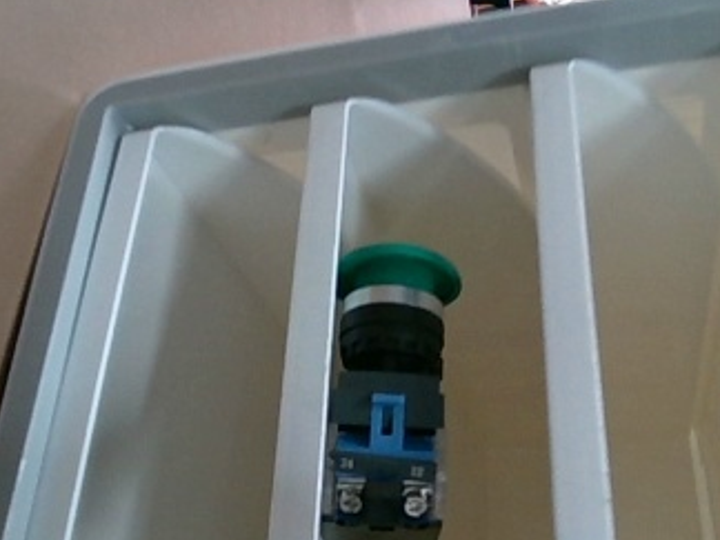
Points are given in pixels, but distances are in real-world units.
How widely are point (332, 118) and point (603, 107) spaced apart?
0.265ft

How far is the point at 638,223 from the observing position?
0.291 meters

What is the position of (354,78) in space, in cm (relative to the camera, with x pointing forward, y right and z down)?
(26.2, -0.2, -5.7)

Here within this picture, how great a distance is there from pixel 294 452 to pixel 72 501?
59 mm

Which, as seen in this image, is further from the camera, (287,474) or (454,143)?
(454,143)

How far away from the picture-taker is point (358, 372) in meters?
0.218

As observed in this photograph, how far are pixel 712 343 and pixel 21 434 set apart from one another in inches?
10.42

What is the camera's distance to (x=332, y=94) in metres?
0.267

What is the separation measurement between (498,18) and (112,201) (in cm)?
12.7

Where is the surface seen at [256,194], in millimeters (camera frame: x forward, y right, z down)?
(293, -35, -25)

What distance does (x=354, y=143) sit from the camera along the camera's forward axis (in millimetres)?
266

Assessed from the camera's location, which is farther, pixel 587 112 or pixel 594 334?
pixel 587 112

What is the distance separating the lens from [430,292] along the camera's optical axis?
237 millimetres

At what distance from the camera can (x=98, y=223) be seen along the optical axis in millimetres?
262

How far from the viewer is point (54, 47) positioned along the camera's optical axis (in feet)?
0.886

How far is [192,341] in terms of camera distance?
0.282 meters

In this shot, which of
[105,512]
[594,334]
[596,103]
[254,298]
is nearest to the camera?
[594,334]

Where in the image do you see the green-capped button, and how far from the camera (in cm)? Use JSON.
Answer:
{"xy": [392, 403], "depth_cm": 21.3}
